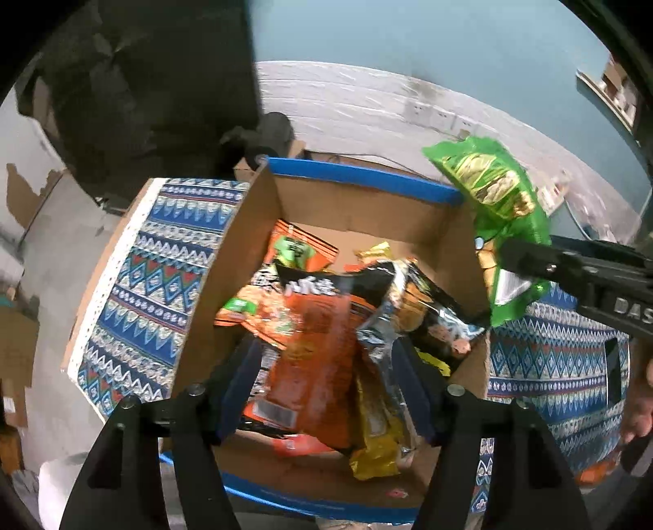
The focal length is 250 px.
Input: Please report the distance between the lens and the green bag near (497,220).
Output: 0.128 m
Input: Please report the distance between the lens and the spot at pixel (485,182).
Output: 0.121 m
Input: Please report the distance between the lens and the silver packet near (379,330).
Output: 0.155 m
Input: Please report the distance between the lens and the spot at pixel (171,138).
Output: 0.440 m
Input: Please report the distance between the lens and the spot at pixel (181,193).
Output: 0.364 m
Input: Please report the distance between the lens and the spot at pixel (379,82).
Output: 0.591 m
